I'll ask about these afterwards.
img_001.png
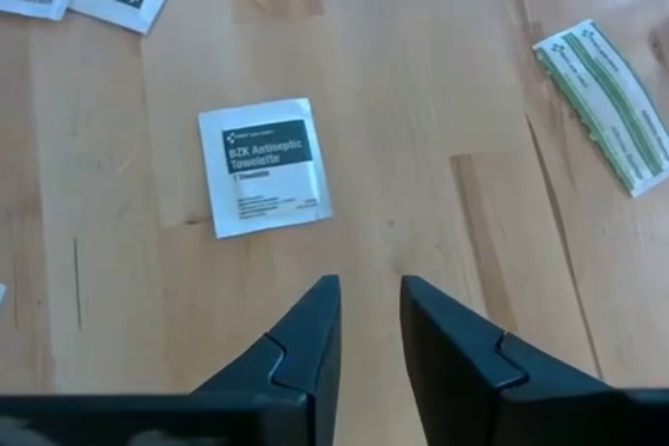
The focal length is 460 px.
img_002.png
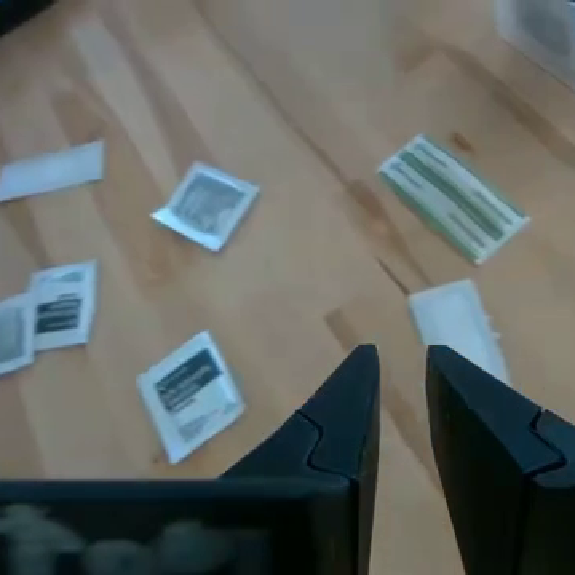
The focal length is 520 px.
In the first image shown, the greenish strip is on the right.
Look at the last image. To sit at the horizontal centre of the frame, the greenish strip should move left.
